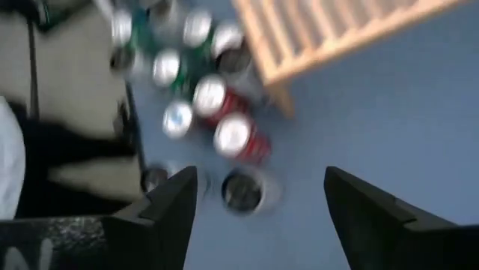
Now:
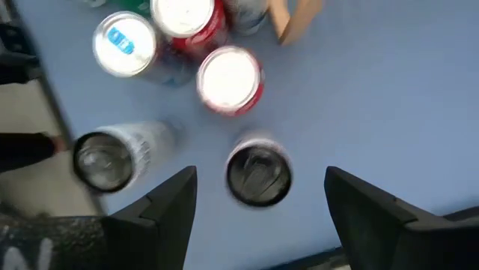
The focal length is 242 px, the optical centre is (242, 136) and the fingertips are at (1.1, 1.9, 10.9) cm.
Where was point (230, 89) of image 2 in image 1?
[233, 141]
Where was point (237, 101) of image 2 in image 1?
[237, 149]
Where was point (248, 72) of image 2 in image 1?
[243, 130]
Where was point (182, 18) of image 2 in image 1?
[209, 103]
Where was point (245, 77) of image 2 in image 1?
[242, 133]
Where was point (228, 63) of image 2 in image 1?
[232, 126]
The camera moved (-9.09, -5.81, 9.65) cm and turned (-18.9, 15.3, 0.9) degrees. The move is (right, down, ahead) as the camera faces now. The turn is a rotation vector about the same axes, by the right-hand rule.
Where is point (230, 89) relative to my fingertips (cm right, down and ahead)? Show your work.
Match in image 1: (233, 141)
Lens distortion: small
Corrected for the turn = (233, 141) rotated by (18.9, -15.3, -0.9) degrees = (163, 57)
Disparity in x = 163 - 230 = -67 px
Pixels from centre = 163 - 242 = -79 px
Depth = (focal length · move right - pixels from centre · move ahead) / disparity = (242 · (-9.09) - (-79) · 9.65) / (-67) = (-2199.78 - (-762.35)) / (-67) = -1437.43 / (-67) = 21.5 cm
Right of the camera = (x - centre x) · depth / focal length = (230 - 242) · 21.5 / 242 = -1.1 cm
Down from the camera = (y - centre y) · depth / focal length = (89 - 136) · 21.5 / 242 = -4.2 cm
Offset = (right, down, depth) - fingertips = (-1.1, -4.2, 21.5) - (1.1, 1.9, 10.9) = (-2.2, -6.1, 10.6) cm
Between the fingers? no
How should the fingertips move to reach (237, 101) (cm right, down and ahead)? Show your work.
Match in image 1: (237, 149)
Lens distortion: small
Corrected for the turn = (237, 149) rotated by (18.9, -15.3, -0.9) degrees = (168, 66)
Disparity in x = 168 - 237 = -69 px
Pixels from centre = 168 - 242 = -74 px
Depth = (focal length · move right - pixels from centre · move ahead) / disparity = (242 · (-9.09) - (-74) · 9.65) / (-69) = (-2199.78 - (-714.1)) / (-69) = -1485.68 / (-69) = 21.5 cm
Right of the camera = (x - centre x) · depth / focal length = (237 - 242) · 21.5 / 242 = -0.4 cm
Down from the camera = (y - centre y) · depth / focal length = (101 - 136) · 21.5 / 242 = -3.1 cm
Offset = (right, down, depth) - fingertips = (-0.4, -3.1, 21.5) - (1.1, 1.9, 10.9) = (-1.5, -5.0, 10.6) cm
Between the fingers? no
